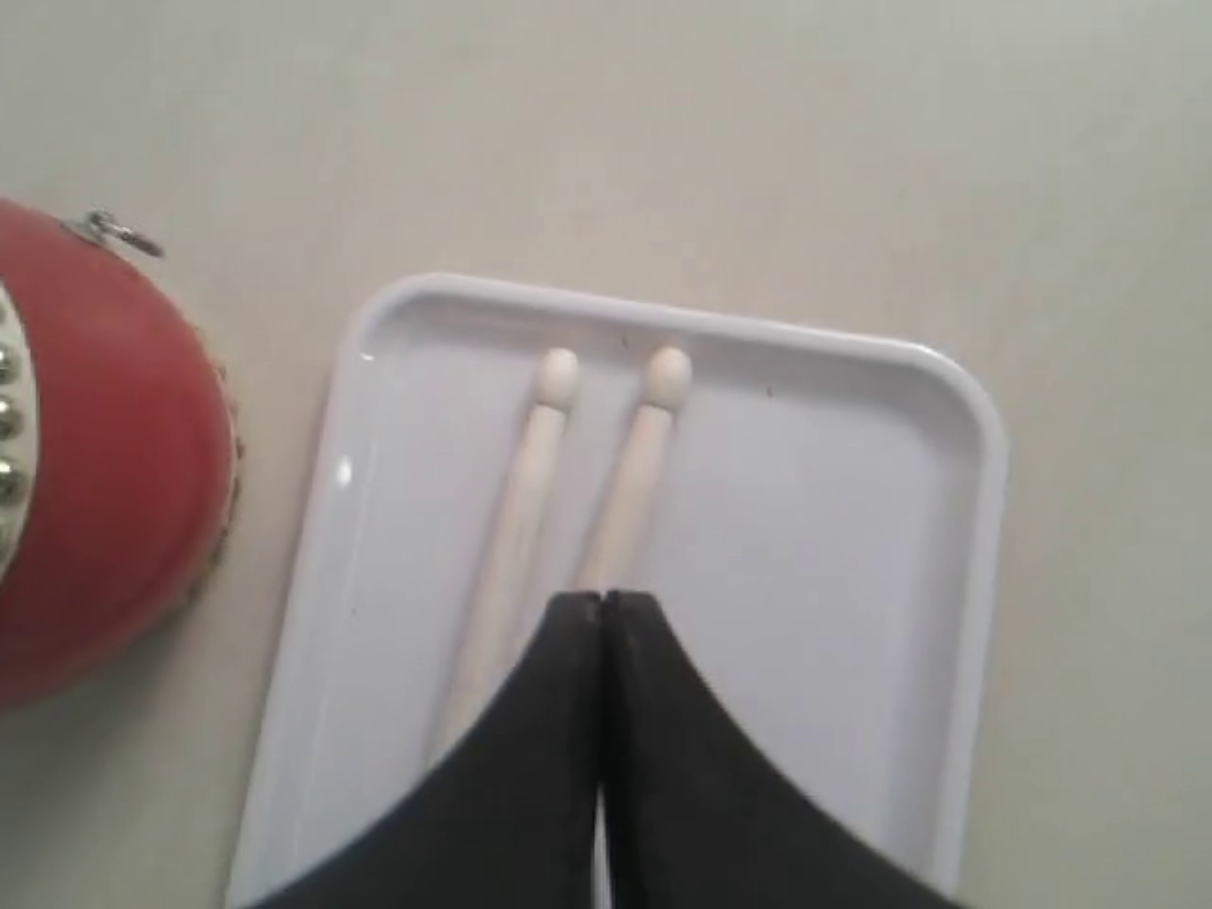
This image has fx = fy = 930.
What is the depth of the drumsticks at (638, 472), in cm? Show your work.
True size: about 1.4 cm
Edge pixels: (615, 465), (660, 480)
Size in the image = sqrt((660 - 615)^2 + (480 - 465)^2) = 47 px
Distance = focal length * true size / size in the image = 930 * 1.4 / 47 = 27.7 cm
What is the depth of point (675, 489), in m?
0.274
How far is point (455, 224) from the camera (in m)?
0.291
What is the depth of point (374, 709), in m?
0.278
